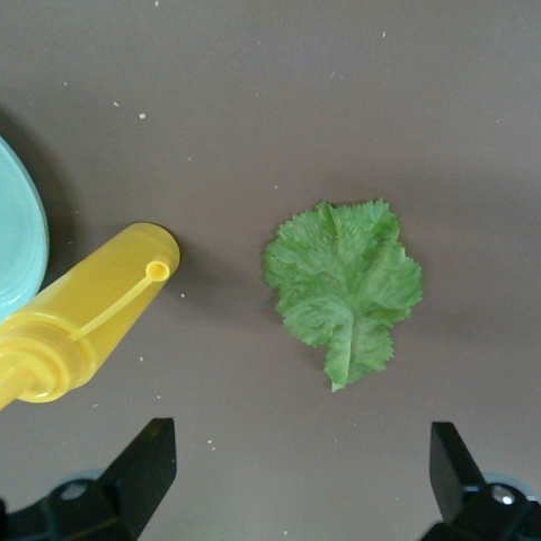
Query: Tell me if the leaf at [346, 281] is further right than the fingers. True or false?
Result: True.
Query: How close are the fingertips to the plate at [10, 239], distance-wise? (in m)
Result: Approximately 0.290 m.
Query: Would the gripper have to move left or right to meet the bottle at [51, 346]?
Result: The answer is left.
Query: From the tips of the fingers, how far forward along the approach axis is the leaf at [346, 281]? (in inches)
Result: About 6.9 in.
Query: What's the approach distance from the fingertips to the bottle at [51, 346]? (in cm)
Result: Approx. 3.0 cm.
